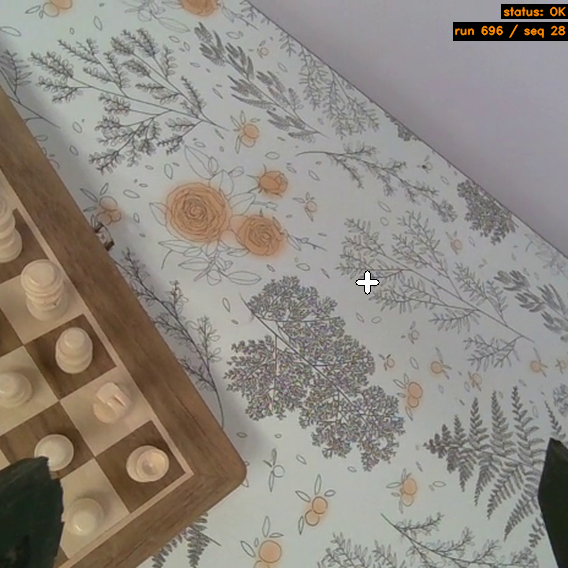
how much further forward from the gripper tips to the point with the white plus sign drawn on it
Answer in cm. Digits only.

25.0

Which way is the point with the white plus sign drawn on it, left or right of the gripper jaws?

right

